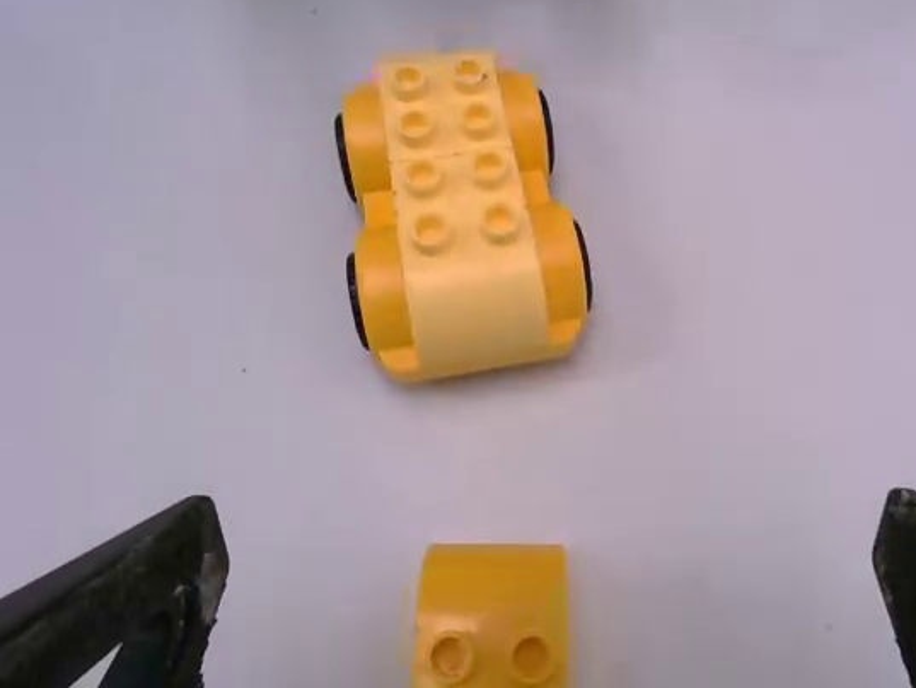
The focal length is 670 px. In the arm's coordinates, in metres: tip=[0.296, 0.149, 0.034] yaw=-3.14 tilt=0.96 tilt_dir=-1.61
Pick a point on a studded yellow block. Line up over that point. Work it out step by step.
Studded yellow block: pixel (490, 601)
Where the gripper would land: (537, 574)
Gap right in the image ≈ -0.010 m
Gap up in the image ≈ -0.006 m
Image right, in the arm's axes = (cos(yaw), sin(yaw)) = (cos(-3.14), sin(-3.14)) = (-1.000, -0.002)
Image up, in the arm's axes = (-sin(yaw), cos(yaw)) = (0.002, -1.000)
Move = gap right × image right + gap up × image up = -0.010 × (-1.000, -0.002) + (-0.006) × (0.002, -1.000) = (0.010, 0.006) m
Goal = tip + move = (0.296, 0.149) + (0.010, 0.006) = (0.306, 0.155) m
Length of the move = √(0.010² + 0.006²) = 0.012 m
Lined up to begin with (within 0.02 m)? 0.012 < 0.02, so yes
